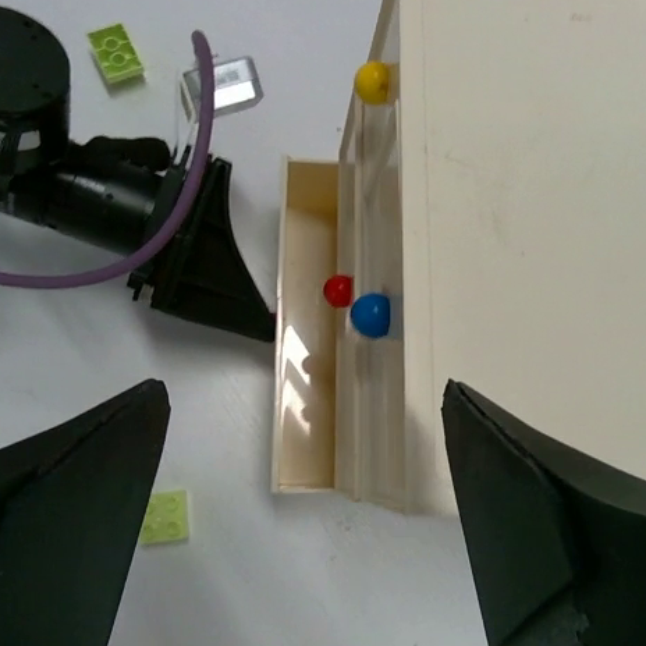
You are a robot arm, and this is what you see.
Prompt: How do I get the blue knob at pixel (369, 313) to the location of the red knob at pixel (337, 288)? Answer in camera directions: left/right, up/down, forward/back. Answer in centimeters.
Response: left: 1.1, up: 1.7 and forward: 8.4

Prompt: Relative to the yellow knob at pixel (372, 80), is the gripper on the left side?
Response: yes

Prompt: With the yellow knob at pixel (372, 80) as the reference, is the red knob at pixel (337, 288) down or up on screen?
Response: down

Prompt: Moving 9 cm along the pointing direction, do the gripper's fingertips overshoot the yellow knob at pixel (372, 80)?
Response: no

